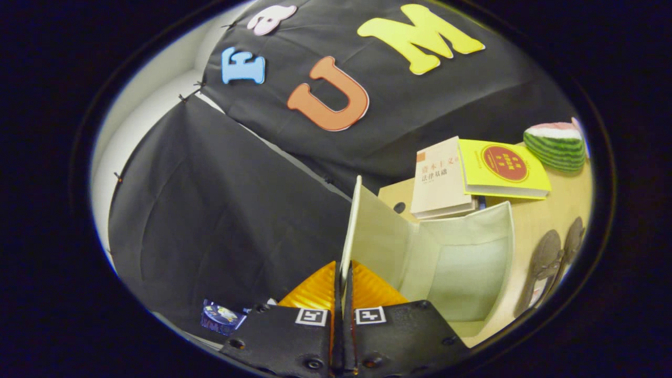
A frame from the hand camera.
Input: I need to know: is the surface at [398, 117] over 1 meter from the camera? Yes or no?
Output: no
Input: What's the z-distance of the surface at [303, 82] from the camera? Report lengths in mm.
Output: 540 millimeters
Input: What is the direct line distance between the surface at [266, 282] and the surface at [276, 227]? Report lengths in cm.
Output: 33.9 centimeters
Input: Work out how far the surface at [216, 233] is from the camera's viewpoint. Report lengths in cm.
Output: 61.2 centimeters
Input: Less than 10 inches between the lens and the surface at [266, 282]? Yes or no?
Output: no
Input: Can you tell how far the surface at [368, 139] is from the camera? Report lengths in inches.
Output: 26.6 inches
